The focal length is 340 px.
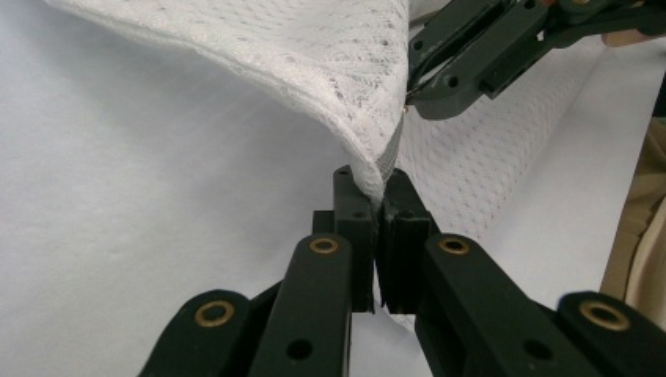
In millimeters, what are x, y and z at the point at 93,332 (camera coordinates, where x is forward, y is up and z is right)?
(91, -39, -65)

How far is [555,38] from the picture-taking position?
0.314 ft

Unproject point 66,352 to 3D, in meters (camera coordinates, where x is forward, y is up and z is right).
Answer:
(0.088, -0.043, -0.069)

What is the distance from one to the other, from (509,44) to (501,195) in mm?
81

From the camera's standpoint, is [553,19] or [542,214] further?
[542,214]

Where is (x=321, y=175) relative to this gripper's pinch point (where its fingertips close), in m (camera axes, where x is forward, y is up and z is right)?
(0.014, 0.011, -0.014)

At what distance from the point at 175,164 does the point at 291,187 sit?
3.9 cm

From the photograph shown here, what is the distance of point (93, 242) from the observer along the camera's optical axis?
97 mm

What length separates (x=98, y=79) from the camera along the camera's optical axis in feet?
0.36

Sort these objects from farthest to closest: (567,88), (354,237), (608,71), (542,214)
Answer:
(608,71) → (567,88) → (542,214) → (354,237)

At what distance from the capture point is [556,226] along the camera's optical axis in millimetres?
164

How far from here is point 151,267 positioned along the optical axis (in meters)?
0.10

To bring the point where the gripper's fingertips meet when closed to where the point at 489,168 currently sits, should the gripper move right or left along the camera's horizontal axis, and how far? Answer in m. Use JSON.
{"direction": "right", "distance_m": 0.062}

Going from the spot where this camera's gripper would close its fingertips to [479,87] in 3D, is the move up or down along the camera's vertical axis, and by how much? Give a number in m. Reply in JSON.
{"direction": "up", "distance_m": 0.037}

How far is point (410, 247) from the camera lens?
7.4 centimetres

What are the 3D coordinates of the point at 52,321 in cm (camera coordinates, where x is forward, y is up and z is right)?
(8.9, -3.5, -7.4)

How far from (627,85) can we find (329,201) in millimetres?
233

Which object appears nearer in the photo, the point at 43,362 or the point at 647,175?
the point at 43,362

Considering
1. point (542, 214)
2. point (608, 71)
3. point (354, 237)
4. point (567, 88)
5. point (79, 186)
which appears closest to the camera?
point (354, 237)

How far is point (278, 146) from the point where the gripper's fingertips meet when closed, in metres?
0.04

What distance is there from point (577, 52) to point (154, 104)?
241 mm

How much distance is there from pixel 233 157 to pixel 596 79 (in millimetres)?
231

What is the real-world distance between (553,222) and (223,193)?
154mm

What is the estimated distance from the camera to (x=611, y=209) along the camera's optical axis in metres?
0.18

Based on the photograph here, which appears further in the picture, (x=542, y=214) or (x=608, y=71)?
(x=608, y=71)

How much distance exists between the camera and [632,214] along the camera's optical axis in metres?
0.20

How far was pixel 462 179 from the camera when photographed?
5.74 inches
